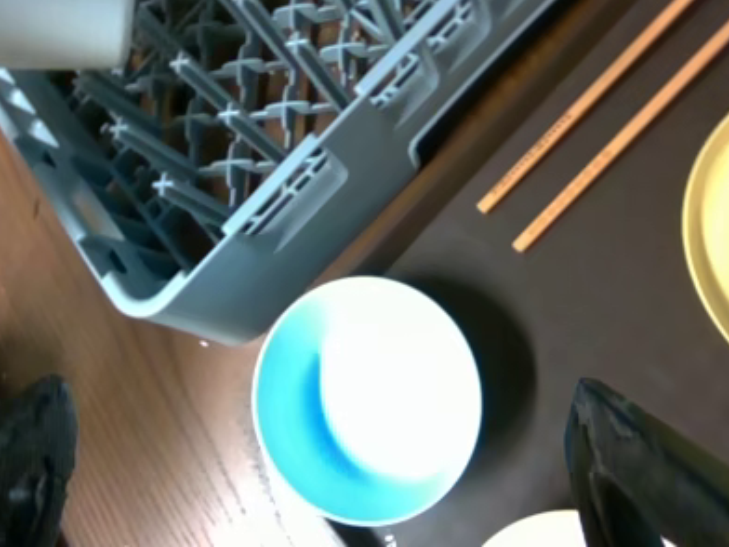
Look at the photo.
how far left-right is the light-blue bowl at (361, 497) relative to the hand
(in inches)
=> Probably 0.9in to the right.
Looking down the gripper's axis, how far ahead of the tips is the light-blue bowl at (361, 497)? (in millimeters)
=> Close to 147mm.
